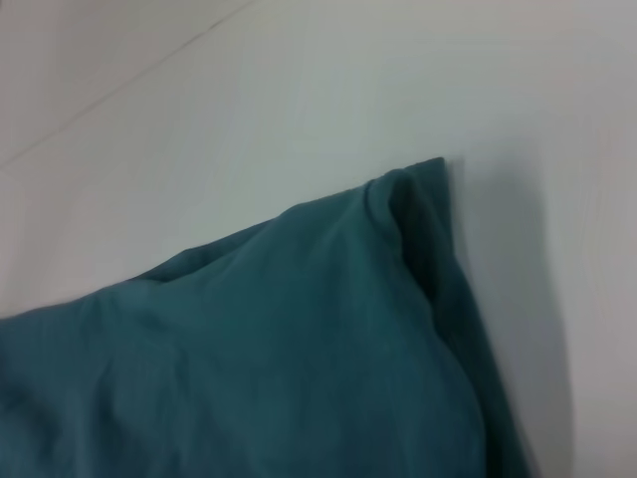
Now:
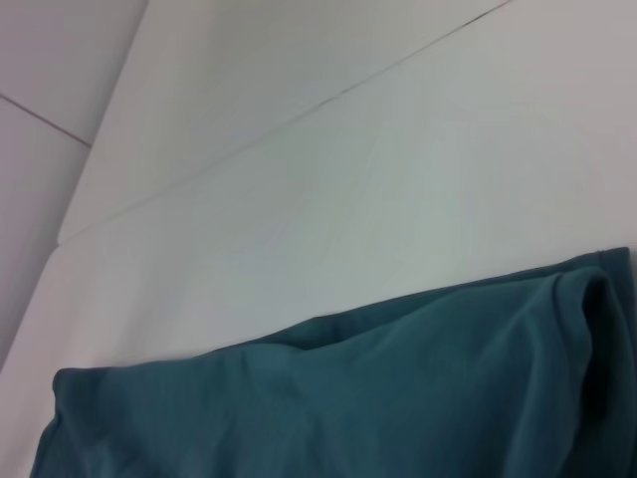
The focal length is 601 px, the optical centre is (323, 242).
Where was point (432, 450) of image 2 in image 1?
[274, 350]
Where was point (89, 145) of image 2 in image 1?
out of view
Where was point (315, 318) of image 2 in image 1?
[185, 251]
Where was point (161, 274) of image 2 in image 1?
[41, 226]
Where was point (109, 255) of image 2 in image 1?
out of view
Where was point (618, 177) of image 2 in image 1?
[434, 93]
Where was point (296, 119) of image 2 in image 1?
[165, 60]
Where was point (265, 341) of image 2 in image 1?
[139, 278]
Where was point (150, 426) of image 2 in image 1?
[33, 372]
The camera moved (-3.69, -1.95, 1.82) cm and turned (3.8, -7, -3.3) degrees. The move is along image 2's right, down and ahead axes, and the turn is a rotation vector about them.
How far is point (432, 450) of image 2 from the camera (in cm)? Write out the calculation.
In image 1: (274, 350)
Lens distortion: small
Corrected for the turn = (274, 350) rotated by (-3.8, 7, 3.3) degrees = (340, 390)
Shift in x = 340 - 432 = -92 px
Pixels from centre = 340 - 323 = 17 px
Depth = (focal length * move right - pixels from centre * move ahead) / shift = (601 * (-3.69) - 17 * 1.82) / (-92) = (-2217.69 - 30.94) / (-92) = -2248.63 / (-92) = 24.4 cm
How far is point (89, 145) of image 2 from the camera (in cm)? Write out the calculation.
In image 1: out of view, so can't triangulate
Depth: about 99.7 cm
